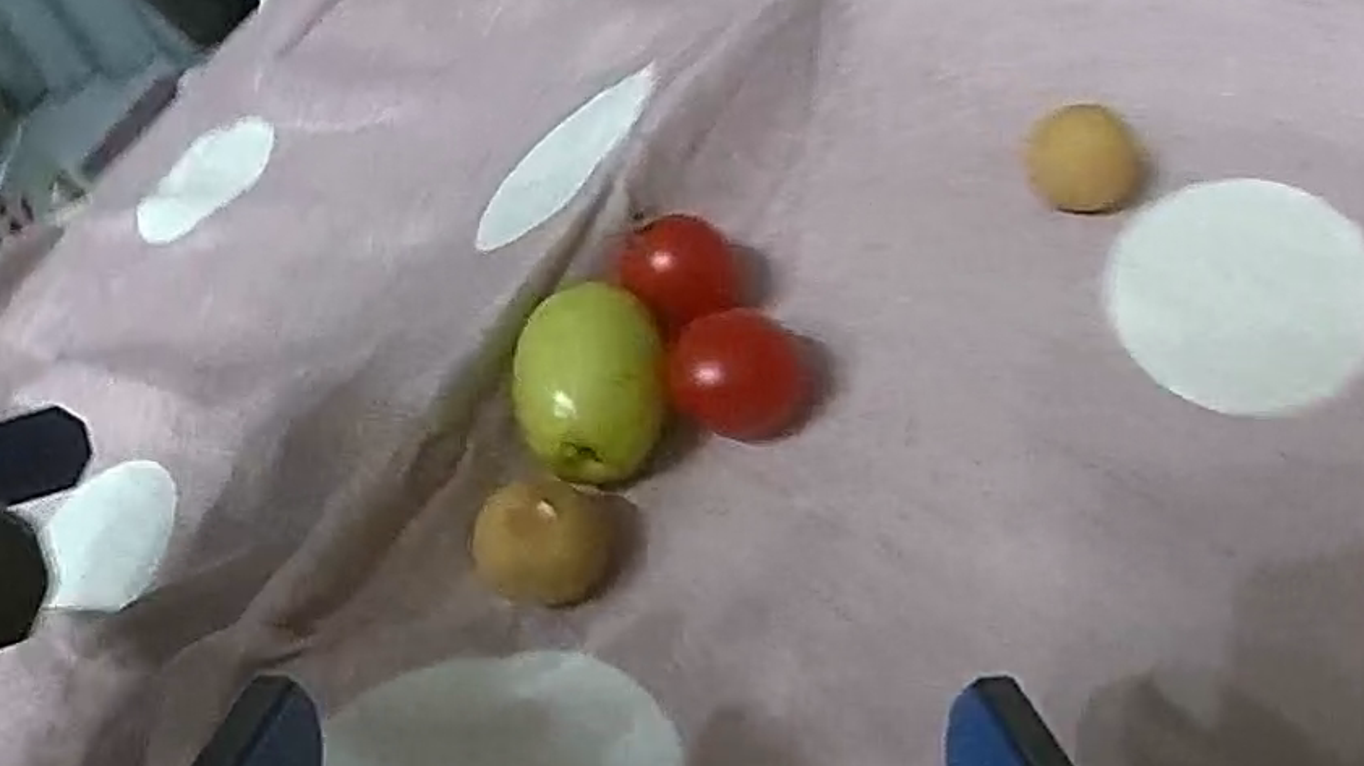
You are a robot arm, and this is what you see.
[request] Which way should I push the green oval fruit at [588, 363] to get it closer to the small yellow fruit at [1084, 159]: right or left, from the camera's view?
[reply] Right.
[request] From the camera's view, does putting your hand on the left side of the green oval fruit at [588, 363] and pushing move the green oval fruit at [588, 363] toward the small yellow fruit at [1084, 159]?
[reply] Yes.
